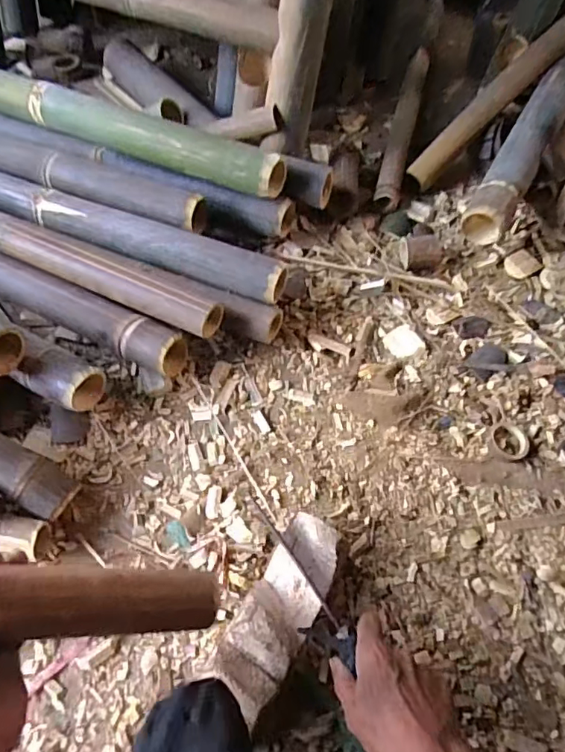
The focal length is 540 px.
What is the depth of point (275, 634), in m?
0.547
